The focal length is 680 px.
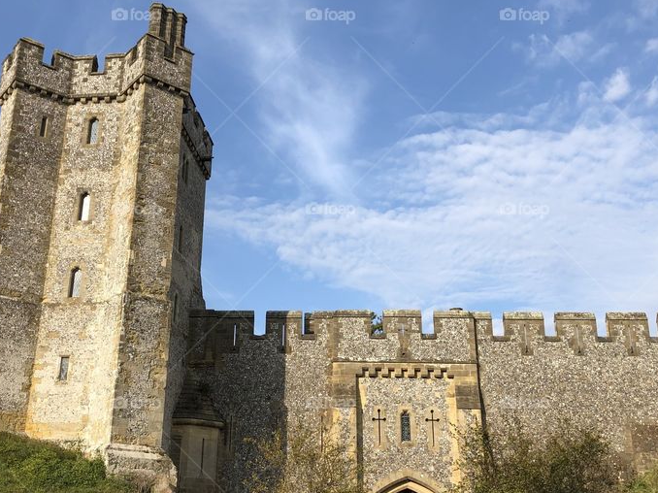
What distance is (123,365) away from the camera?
18.8 metres

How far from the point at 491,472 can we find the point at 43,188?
52.8 ft

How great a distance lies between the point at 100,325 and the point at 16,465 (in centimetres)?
447

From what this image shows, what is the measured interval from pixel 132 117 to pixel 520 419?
16525mm

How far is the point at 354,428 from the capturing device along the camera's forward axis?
22.7 m

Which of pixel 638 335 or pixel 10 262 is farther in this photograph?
pixel 638 335

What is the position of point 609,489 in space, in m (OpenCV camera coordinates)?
(9.12, 7.90, 22.15)

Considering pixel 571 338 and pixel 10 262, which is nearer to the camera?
pixel 10 262

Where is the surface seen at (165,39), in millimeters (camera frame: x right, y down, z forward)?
(-5583, -7054, 23375)

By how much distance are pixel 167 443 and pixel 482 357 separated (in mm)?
11351

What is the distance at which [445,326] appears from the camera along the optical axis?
24.4 metres

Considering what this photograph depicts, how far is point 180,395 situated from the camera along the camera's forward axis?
2276cm

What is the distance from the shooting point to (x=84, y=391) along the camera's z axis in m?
19.6

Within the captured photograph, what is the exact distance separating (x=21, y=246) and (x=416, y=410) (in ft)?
45.5

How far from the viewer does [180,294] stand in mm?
22512

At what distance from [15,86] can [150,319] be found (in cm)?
933

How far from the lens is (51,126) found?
74.0 ft

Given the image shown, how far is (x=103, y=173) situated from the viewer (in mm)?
22065

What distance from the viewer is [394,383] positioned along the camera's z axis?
2361 centimetres

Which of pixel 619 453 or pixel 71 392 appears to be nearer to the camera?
pixel 71 392

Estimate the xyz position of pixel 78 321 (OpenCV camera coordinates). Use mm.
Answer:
(-7580, 2276, 20356)
